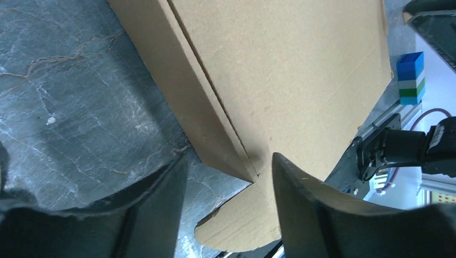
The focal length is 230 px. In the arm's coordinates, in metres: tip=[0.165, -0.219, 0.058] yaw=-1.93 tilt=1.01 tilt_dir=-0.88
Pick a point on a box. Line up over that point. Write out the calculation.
Box: pixel (270, 69)
Spot straight below the gripper: (228, 158)
Error right in the picture ≈ 0.024 m
Error up in the picture ≈ 0.057 m
Picture right, in the arm's axes = (cos(yaw), sin(yaw)) = (cos(-1.93), sin(-1.93)) = (-0.352, -0.936)
Picture up, in the arm's axes = (-sin(yaw), cos(yaw)) = (0.936, -0.352)
Move = error right · picture right + error up · picture up = 0.024 · (-0.352, -0.936) + 0.057 · (0.936, -0.352) = (0.045, -0.043) m
Goal = tip + move = (0.165, -0.219) + (0.045, -0.043) = (0.210, -0.262) m
Distance to move = √(0.045² + (-0.043)²) = 0.062 m
Lined up already (within 0.02 m)? 0.062 ≥ 0.02, so no
